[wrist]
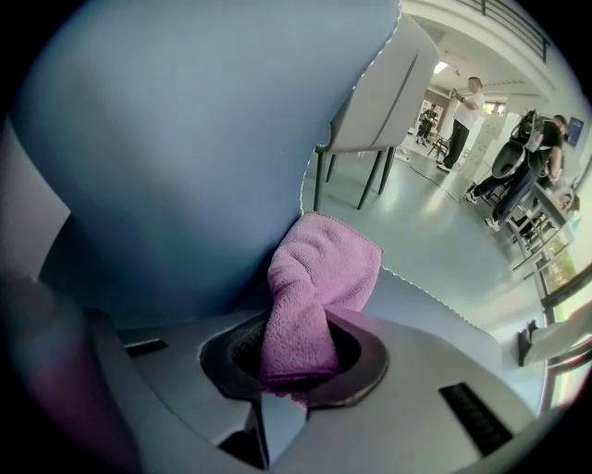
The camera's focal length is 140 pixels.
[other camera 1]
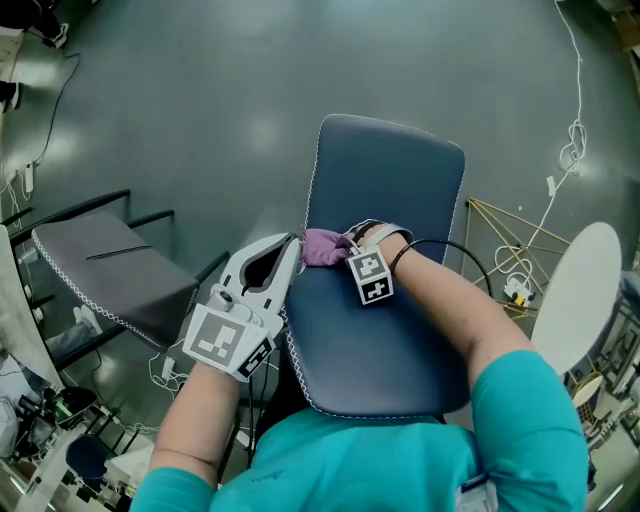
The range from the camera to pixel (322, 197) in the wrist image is 0.903 m.
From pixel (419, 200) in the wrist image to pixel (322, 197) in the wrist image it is 0.836 m.
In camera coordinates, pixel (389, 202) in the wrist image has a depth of 0.881 m.
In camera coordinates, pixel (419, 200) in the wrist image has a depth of 0.913 m.
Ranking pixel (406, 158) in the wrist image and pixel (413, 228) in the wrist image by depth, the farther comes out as pixel (406, 158) in the wrist image.
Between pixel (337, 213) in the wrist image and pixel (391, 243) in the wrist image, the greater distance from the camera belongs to pixel (337, 213) in the wrist image.
